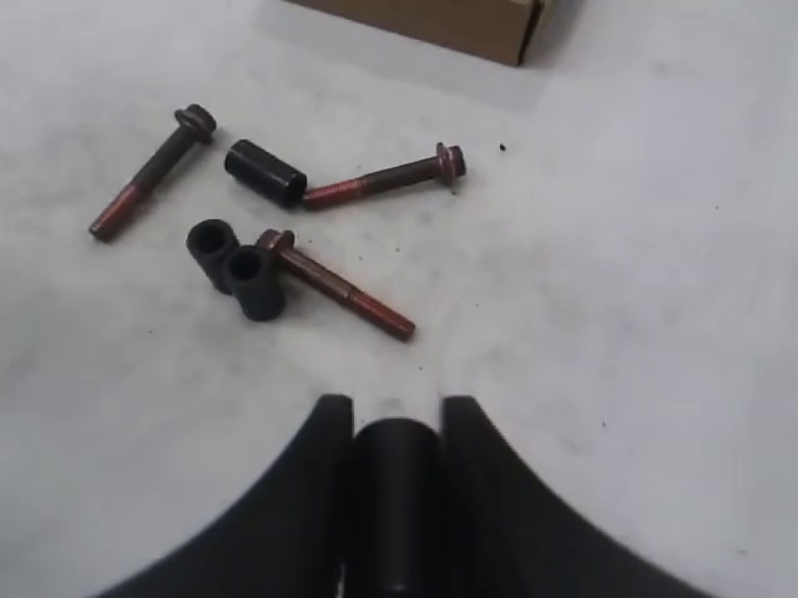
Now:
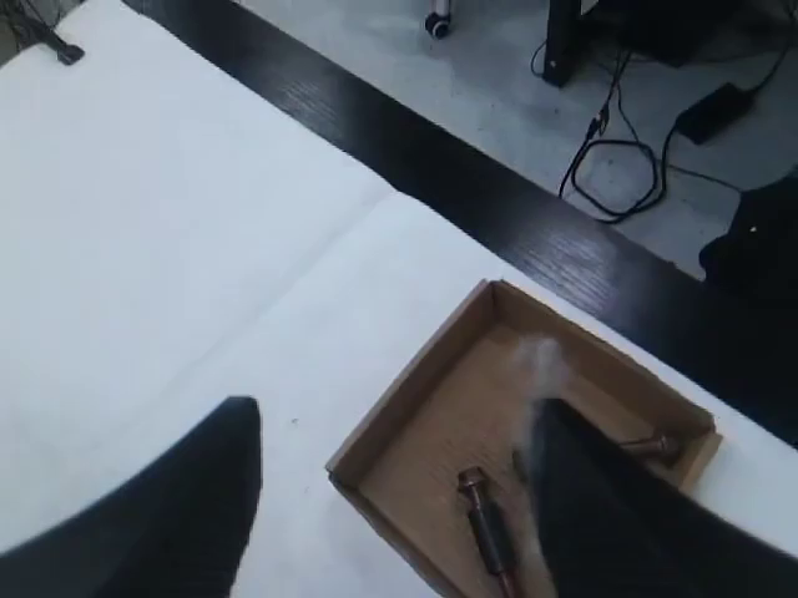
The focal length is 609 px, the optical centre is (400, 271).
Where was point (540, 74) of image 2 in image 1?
out of view
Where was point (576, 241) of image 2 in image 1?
out of view
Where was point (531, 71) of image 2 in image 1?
out of view
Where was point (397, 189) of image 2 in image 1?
out of view
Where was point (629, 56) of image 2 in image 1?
out of view
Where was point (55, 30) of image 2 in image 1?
out of view
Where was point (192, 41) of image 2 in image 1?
out of view
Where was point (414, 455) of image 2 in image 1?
out of view
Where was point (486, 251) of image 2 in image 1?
out of view
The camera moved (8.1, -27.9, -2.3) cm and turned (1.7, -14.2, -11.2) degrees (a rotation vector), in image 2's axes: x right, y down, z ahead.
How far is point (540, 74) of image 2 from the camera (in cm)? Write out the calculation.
Match in image 1: out of view, so can't triangulate
Estimated depth ≈ 160.6 cm
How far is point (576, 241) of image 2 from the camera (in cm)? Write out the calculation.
Match in image 1: out of view, so can't triangulate
Estimated depth ≈ 45.1 cm
